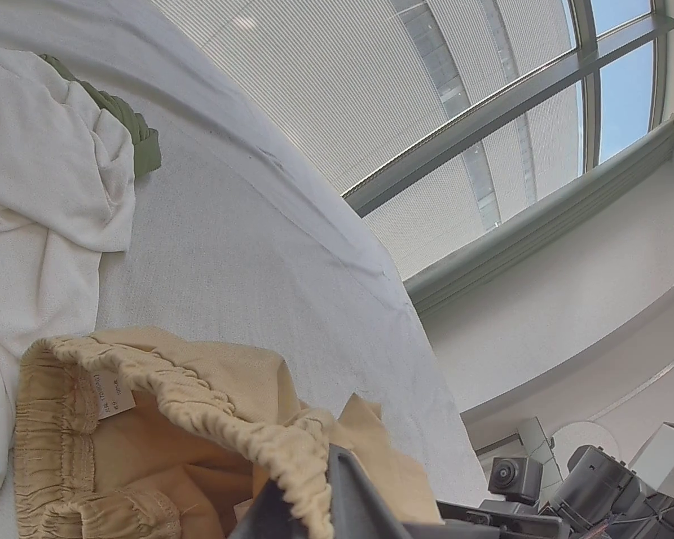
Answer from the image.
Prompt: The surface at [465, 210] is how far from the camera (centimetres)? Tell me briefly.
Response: The surface at [465, 210] lies at roughly 167.9 cm from the camera.

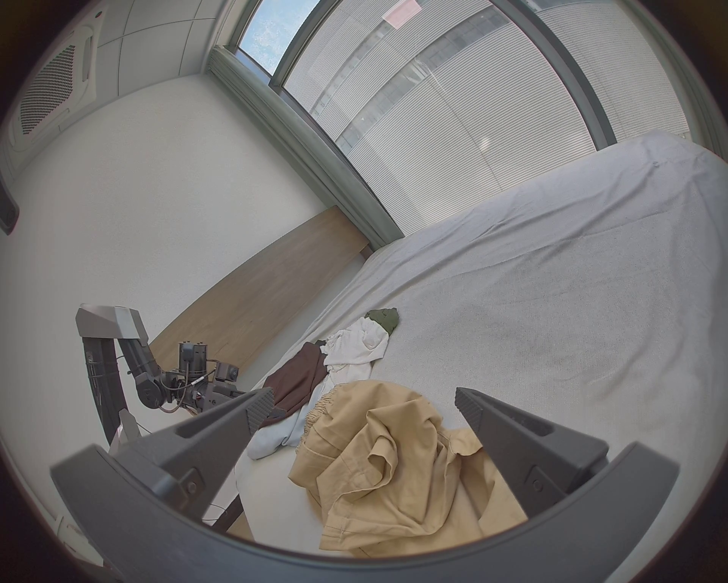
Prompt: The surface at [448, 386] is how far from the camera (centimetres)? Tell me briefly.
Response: The surface at [448, 386] lies at roughly 27.3 cm from the camera.

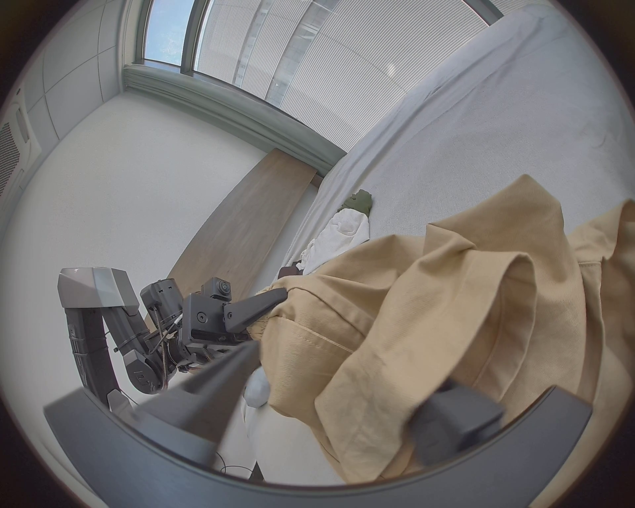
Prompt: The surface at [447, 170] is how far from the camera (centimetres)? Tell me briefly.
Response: The surface at [447, 170] lies at roughly 19.5 cm from the camera.

